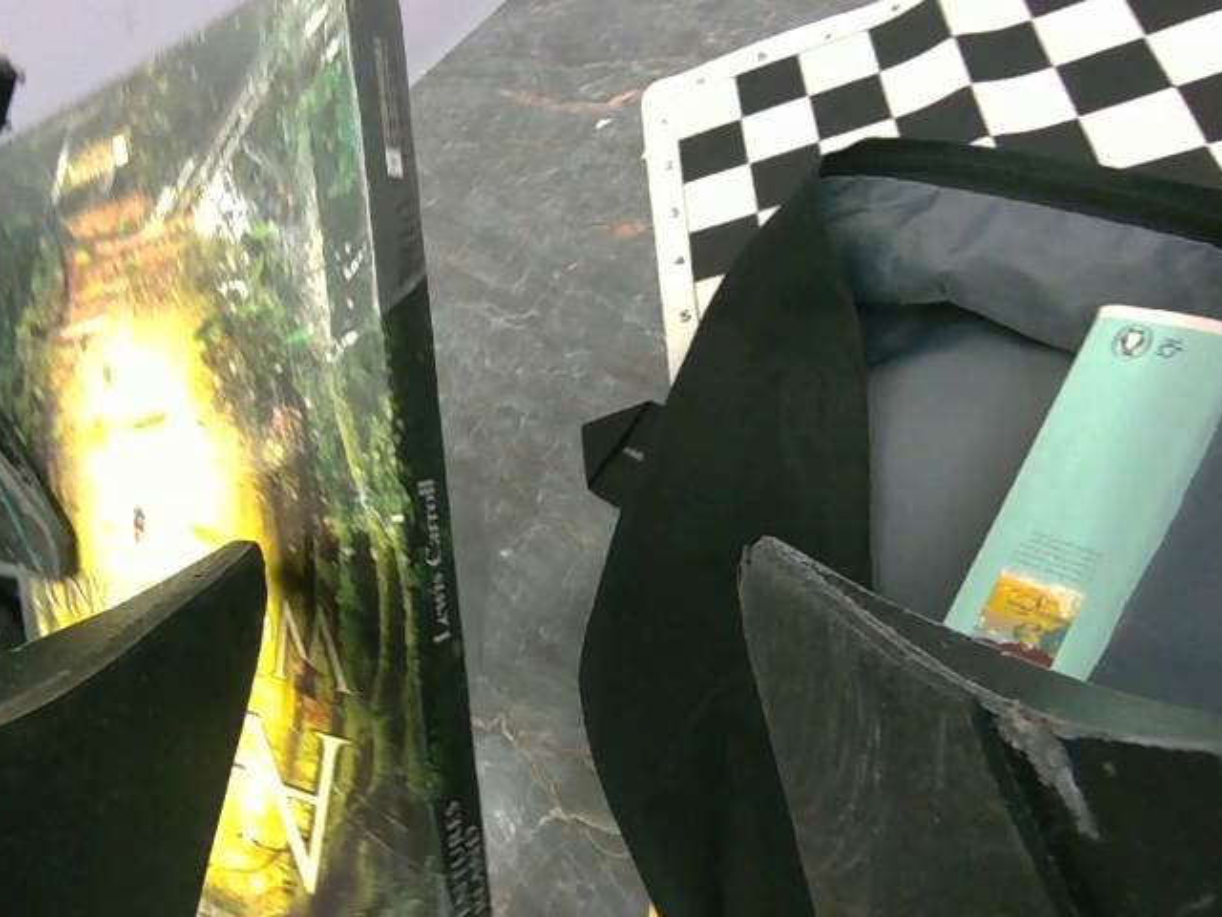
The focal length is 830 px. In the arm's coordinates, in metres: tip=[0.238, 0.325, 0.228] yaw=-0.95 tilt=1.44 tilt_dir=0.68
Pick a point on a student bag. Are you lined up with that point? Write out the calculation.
Student bag: pixel (718, 421)
Where the gripper would land if it went straight down: (718, 751)
Error right in the image ≈ 0.019 m
Error up in the image ≈ 0.129 m
Image right, in the arm's axes = (cos(yaw), sin(yaw)) = (cos(-0.95), sin(-0.95)) = (0.582, -0.813)
Image up, in the arm's axes = (-sin(yaw), cos(yaw)) = (0.813, 0.582)
Move = error right × image right + error up × image up = 0.019 × (0.582, -0.813) + 0.129 × (0.813, 0.582) = (0.116, 0.060) m
Target = tip + move = (0.238, 0.325) + (0.116, 0.060) = (0.354, 0.385) m
Distance to move = √(0.116² + 0.060²) = 0.131 m
Lined up (within 0.02 m)? 0.131 ≥ 0.02, so no
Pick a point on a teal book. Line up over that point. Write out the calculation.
Teal book: pixel (1119, 459)
Where the gripper would land if it went straight down: (718, 751)
Error right in the image ≈ 0.138 m
Error up in the image ≈ 0.064 m
Image right, in the arm's axes = (cos(yaw), sin(yaw)) = (cos(-0.95), sin(-0.95)) = (0.582, -0.813)
Image up, in the arm's axes = (-sin(yaw), cos(yaw)) = (0.813, 0.582)
Move = error right × image right + error up × image up = 0.138 × (0.582, -0.813) + 0.064 × (0.813, 0.582) = (0.132, -0.075) m
Target = tip + move = (0.238, 0.325) + (0.132, -0.075) = (0.370, 0.250) m
Distance to move = √(0.132² + (-0.075)²) = 0.152 m
Lined up to begin with (within 0.02 m)? 0.152 ≥ 0.02, so no
